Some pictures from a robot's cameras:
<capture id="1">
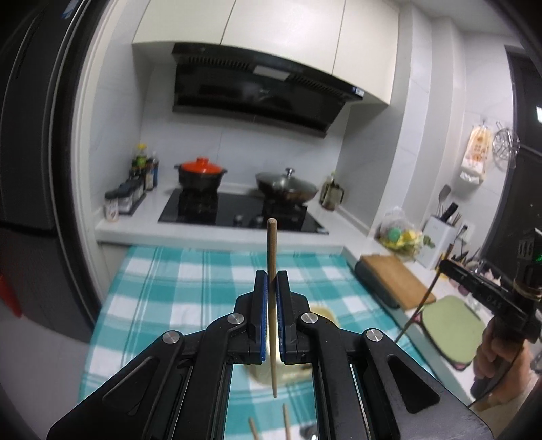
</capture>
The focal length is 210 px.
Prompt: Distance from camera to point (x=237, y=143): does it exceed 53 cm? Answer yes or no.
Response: yes

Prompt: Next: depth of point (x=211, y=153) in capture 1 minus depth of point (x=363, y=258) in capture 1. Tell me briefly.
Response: Around 36 cm, I think.

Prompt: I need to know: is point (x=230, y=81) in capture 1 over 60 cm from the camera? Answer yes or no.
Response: yes

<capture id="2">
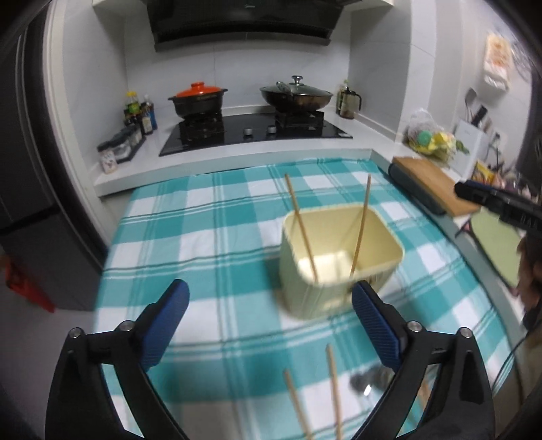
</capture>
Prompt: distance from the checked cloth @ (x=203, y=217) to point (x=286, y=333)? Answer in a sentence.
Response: I'd say 33 cm.

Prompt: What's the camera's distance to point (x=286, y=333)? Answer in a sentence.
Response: Point (x=286, y=333) sits about 29 cm away.

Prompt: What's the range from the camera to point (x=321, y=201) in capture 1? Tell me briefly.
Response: 139 cm.

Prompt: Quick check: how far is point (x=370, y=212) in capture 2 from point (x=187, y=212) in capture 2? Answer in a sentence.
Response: It comes to 41 cm.

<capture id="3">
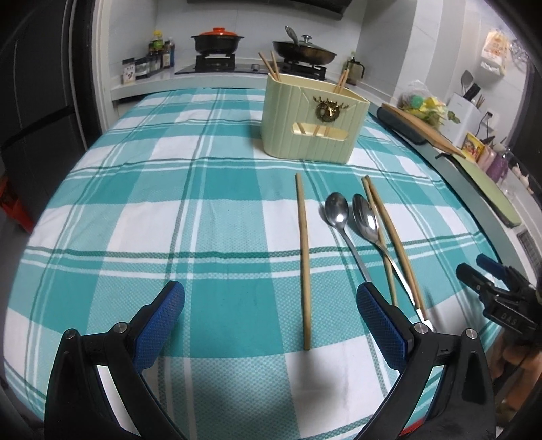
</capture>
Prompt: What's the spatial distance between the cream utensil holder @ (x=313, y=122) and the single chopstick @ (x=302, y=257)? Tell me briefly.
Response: Roughly 21 cm.

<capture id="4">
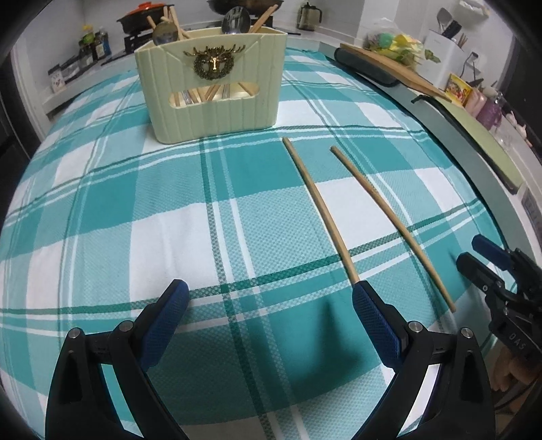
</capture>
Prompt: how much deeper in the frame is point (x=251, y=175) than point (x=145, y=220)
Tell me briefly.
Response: by 4 cm

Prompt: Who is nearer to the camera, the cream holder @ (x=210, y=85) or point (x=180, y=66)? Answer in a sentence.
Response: Point (x=180, y=66) is nearer.

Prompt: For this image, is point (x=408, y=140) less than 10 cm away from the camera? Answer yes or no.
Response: no

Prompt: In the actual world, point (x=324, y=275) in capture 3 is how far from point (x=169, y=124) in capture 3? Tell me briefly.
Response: About 43 cm apart.

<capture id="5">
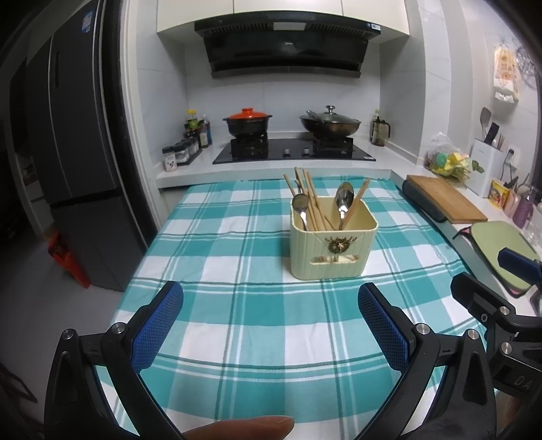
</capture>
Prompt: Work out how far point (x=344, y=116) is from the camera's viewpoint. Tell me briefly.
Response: Somewhere near 92 cm.

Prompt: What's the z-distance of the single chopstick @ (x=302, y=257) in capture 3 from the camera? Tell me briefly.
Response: Somewhere near 20 cm.

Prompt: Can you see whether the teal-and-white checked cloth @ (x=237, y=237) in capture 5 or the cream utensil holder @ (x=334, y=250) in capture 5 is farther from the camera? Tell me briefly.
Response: The teal-and-white checked cloth, I'd say.

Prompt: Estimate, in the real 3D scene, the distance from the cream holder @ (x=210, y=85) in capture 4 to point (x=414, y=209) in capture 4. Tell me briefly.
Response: Around 26 cm.

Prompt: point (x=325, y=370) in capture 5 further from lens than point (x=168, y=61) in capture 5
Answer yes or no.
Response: no

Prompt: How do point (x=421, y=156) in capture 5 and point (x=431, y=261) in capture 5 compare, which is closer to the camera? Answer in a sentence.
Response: Point (x=431, y=261) in capture 5 is closer.

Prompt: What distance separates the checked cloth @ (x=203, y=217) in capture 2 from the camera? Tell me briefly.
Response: 49 cm or so.

